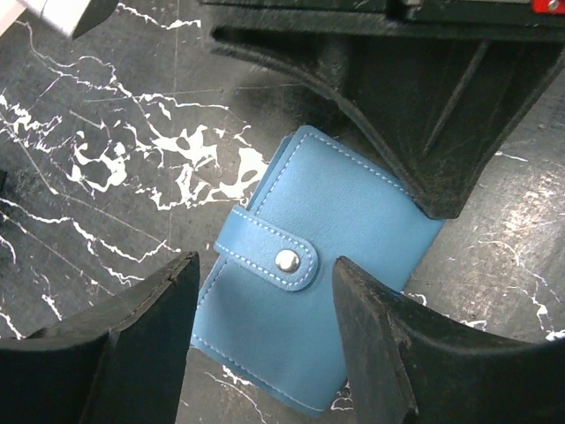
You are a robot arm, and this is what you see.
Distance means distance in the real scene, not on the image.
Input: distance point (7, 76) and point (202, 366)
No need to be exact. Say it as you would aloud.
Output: twenty-three centimetres
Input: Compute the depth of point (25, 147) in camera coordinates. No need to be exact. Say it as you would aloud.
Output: twenty-four centimetres
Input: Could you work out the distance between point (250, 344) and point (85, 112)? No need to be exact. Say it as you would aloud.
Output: seventeen centimetres
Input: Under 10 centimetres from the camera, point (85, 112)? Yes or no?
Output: no
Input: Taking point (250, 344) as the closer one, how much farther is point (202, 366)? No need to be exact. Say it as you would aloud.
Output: four centimetres
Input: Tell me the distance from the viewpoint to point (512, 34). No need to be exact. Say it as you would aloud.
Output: ten centimetres
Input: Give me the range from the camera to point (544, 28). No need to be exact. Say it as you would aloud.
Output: ten centimetres
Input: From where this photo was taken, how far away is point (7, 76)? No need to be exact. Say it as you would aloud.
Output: twenty-five centimetres
